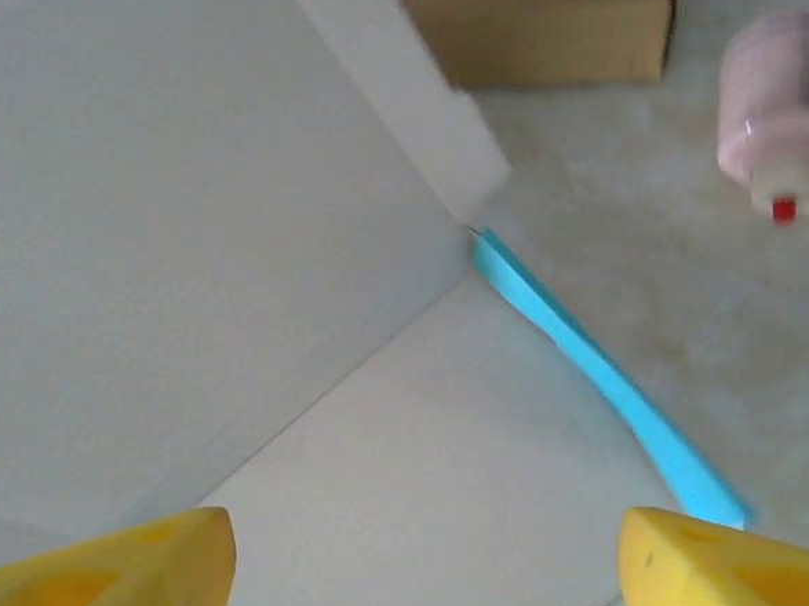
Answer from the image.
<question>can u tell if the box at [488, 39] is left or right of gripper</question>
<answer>right</answer>
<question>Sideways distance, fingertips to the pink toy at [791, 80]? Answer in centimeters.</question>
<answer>right 15.7</answer>
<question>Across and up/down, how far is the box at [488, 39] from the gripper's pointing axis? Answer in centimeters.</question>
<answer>right 3.8 / up 8.9</answer>
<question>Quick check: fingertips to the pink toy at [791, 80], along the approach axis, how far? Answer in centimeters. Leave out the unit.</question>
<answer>18.3</answer>
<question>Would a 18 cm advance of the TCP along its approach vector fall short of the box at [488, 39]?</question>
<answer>yes</answer>
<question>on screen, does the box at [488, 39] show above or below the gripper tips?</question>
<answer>above</answer>
